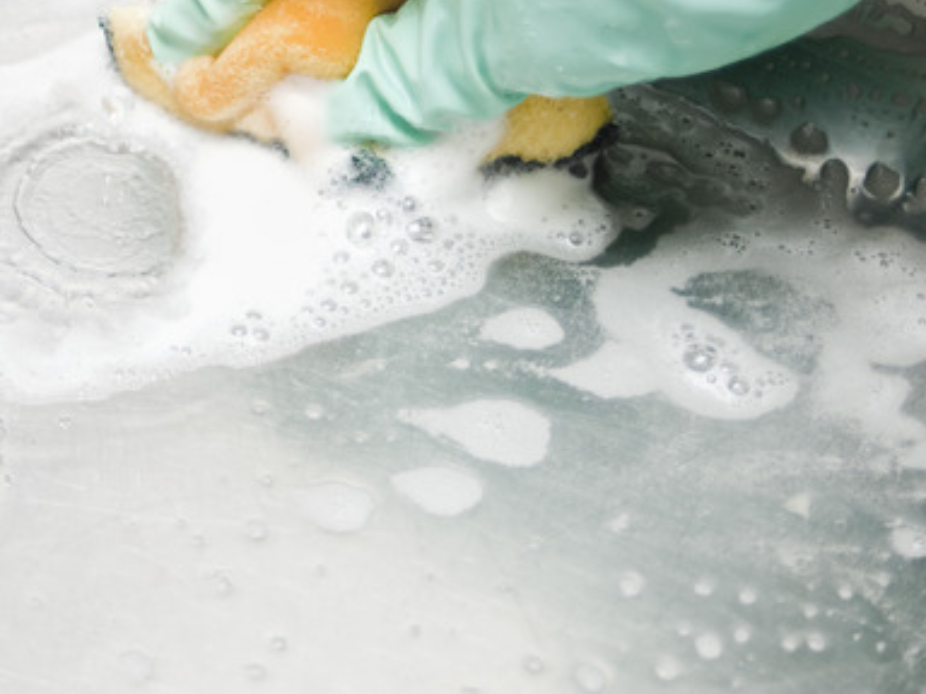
> Distance of the sponge at pixel [331, 34] from the lens? A rough figure will do.
47 centimeters.
